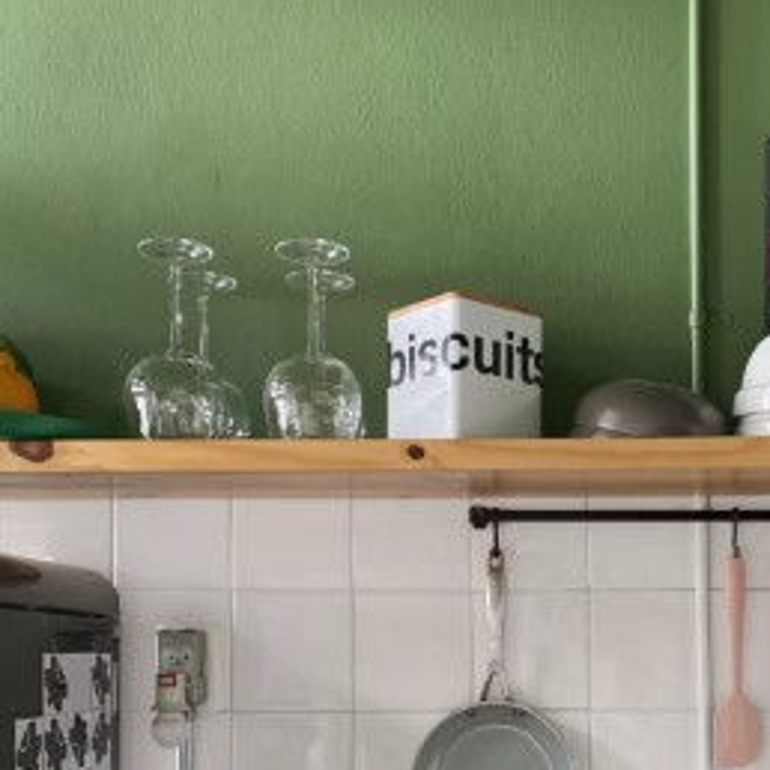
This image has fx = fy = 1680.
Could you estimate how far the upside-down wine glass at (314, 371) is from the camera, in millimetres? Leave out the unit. 1926
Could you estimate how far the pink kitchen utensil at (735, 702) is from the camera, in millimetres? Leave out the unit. 2054
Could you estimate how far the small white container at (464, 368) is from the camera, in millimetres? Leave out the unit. 1896
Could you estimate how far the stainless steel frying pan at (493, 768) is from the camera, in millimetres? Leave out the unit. 2080
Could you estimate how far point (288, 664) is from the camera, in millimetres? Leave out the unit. 2092
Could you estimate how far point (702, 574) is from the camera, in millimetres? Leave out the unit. 2072
